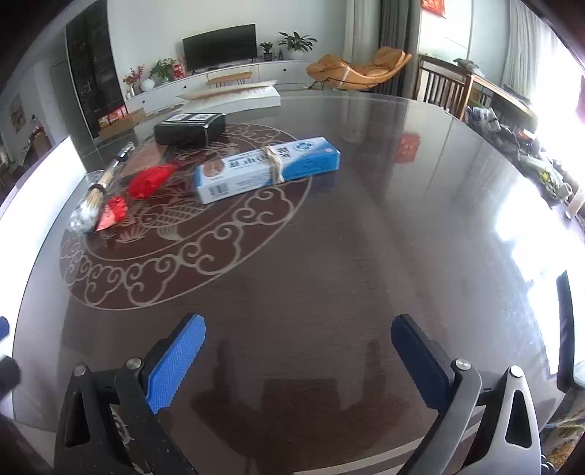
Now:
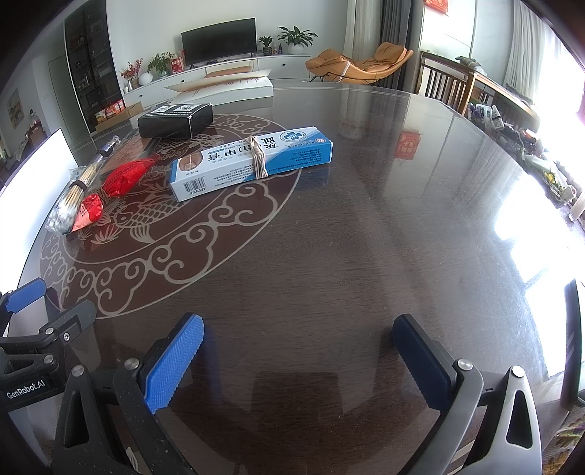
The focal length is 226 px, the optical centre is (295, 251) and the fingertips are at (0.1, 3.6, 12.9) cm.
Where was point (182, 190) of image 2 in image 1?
[207, 194]
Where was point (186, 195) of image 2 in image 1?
[210, 198]
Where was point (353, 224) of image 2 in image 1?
[359, 225]
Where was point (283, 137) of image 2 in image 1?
[296, 147]
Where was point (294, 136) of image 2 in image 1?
[306, 146]
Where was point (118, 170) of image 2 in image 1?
[140, 174]
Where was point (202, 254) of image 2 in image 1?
[230, 249]
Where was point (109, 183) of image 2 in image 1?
[134, 187]
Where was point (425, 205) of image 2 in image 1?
[425, 208]
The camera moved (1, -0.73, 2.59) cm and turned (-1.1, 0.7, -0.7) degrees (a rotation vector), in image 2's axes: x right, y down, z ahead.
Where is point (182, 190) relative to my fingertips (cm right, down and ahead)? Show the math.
Match in image 1: (207, 194)
Lens distortion: too large to triangulate
Depth ~ 16.2 cm
Right of the camera ~ -9.2 cm
Down from the camera ~ -4.9 cm
Offset = (right, down, depth) - fingertips = (-9.2, -4.9, 16.2) - (0.1, 3.6, 12.9) = (-9.3, -8.5, 3.3) cm
Between the fingers? no
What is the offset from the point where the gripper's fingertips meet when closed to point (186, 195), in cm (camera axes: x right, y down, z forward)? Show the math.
Match in image 1: (210, 198)
Lens distortion: too large to triangulate
Depth ~ 16.8 cm
Right of the camera ~ -9.1 cm
Down from the camera ~ -4.7 cm
Offset = (right, down, depth) - fingertips = (-9.1, -4.7, 16.8) - (0.1, 3.6, 12.9) = (-9.2, -8.3, 3.9) cm
Between the fingers? no
